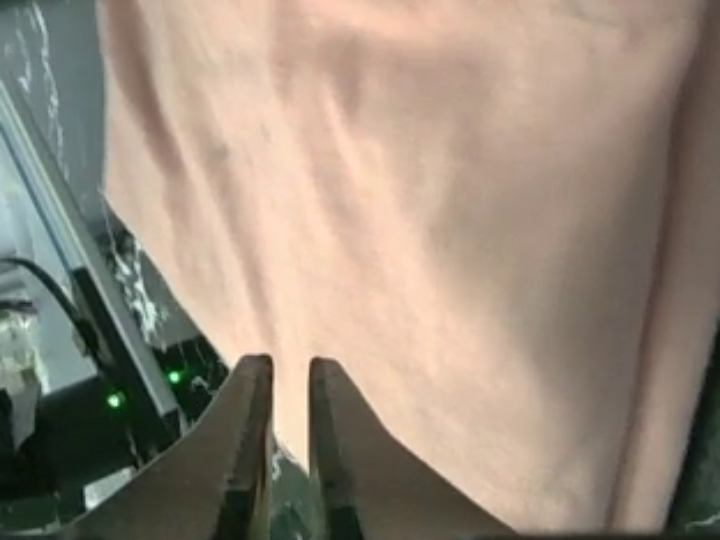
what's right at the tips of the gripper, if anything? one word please fabric
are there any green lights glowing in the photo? yes, there are a couple of small green lights on the left side.
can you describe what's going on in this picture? a big piece of pale pink fabric hangs in front of the camera and fills most of the view, with soft folds running down it. two gripper fingers poke up from the bottom edge. off to the left there's some dark equipment with small green lights, plus a cable and a long metal bar.
Need the farther of the surface at (621, 79) and the surface at (243, 199) from the camera. Reply in plain English. The surface at (243, 199) lies farther out.
